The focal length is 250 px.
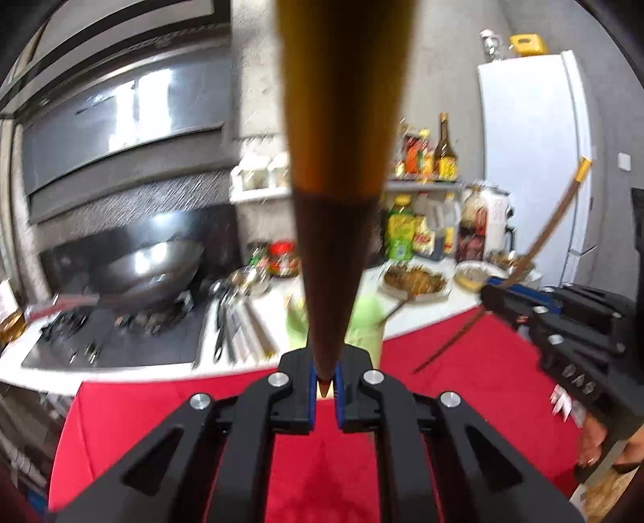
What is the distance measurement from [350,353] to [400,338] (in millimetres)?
437

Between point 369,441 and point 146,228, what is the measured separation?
83.0 cm

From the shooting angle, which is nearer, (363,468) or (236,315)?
(363,468)

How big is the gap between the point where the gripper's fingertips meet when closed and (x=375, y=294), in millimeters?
570

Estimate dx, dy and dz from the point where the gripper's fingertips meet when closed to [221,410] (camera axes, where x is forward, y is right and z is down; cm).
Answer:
(-6.5, -3.1, 0.9)

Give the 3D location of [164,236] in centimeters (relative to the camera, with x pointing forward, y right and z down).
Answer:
(68.5, -51.2, -11.2)

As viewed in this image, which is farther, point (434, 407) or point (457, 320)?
point (457, 320)

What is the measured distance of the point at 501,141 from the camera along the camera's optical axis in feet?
2.535

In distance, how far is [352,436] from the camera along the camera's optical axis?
0.295 meters

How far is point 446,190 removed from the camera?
0.846 metres

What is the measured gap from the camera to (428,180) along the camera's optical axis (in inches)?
29.76

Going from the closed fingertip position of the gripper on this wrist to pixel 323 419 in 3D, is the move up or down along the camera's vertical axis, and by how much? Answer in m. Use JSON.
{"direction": "down", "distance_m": 0.188}

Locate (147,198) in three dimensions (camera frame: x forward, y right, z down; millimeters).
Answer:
(623, -555, -233)

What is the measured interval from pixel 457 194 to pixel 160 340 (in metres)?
1.090

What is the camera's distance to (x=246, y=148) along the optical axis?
66.9 centimetres

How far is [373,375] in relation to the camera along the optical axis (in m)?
0.076

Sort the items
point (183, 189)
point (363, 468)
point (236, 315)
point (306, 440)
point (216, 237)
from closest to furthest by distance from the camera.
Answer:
1. point (363, 468)
2. point (306, 440)
3. point (236, 315)
4. point (183, 189)
5. point (216, 237)

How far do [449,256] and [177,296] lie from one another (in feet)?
3.079

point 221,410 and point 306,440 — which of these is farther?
point 306,440

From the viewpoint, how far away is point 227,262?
783 mm

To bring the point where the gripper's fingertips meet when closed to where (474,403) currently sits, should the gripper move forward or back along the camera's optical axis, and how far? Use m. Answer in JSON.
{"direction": "forward", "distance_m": 0.180}

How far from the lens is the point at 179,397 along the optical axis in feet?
1.131

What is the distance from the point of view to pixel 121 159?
0.517 m

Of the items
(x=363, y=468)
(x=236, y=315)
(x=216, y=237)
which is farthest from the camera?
(x=216, y=237)

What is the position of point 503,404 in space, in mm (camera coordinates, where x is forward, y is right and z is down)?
(289, 306, 225)

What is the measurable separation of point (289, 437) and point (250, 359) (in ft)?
0.648

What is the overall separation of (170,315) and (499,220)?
1154mm
